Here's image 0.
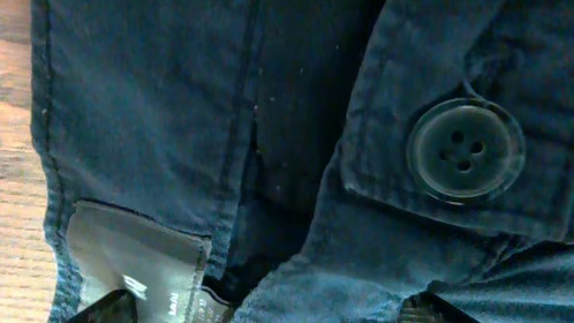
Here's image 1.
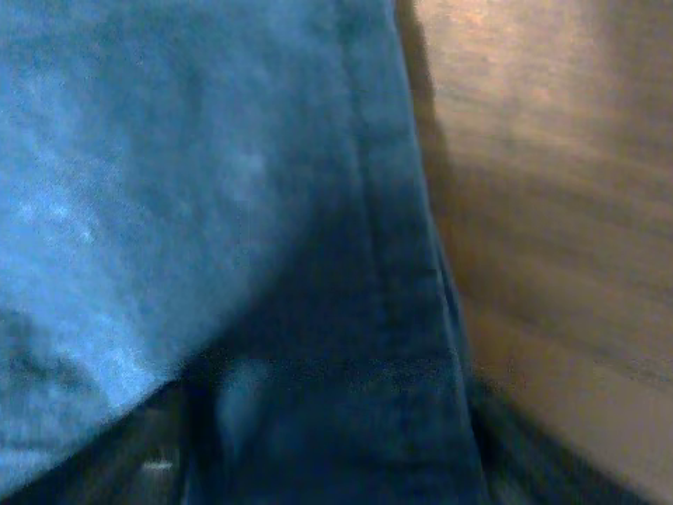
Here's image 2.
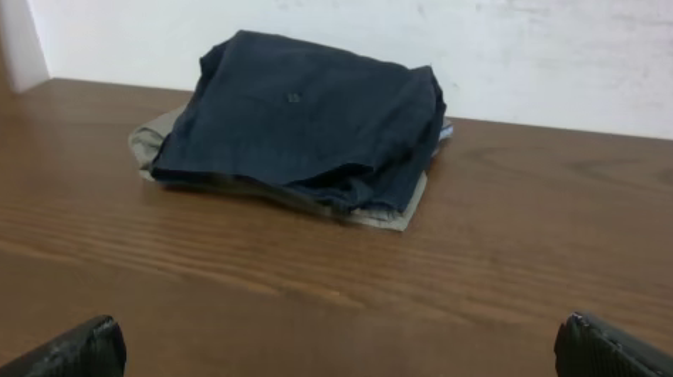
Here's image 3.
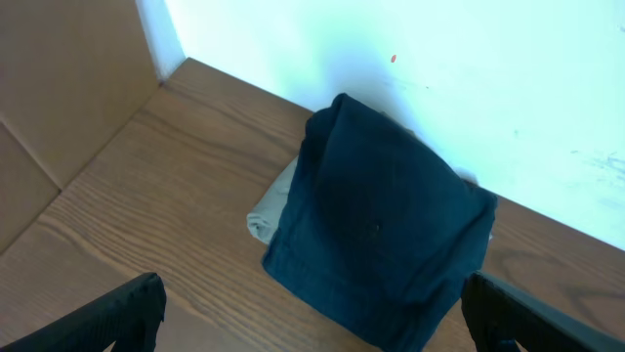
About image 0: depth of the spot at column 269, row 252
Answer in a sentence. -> It's 8.4cm away.
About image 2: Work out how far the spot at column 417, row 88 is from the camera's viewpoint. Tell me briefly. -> 45.4cm from the camera.
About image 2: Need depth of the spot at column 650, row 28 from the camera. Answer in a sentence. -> The depth is 50.8cm.
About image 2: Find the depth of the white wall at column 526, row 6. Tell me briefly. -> 51.9cm.
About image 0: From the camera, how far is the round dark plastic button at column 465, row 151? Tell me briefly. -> Maybe 7.2cm.
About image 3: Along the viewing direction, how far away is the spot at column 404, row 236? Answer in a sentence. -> The camera is 38.5cm from the spot at column 404, row 236.
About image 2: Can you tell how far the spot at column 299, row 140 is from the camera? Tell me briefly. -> Depth: 39.6cm.
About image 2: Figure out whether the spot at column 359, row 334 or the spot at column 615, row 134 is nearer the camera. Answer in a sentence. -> That would be the spot at column 359, row 334.
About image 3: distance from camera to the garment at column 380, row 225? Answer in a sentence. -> It's roughly 38.6cm from the lens.
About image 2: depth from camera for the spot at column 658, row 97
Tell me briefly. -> Roughly 54.6cm.
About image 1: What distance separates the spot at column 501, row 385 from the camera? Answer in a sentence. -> Its depth is about 9.8cm.
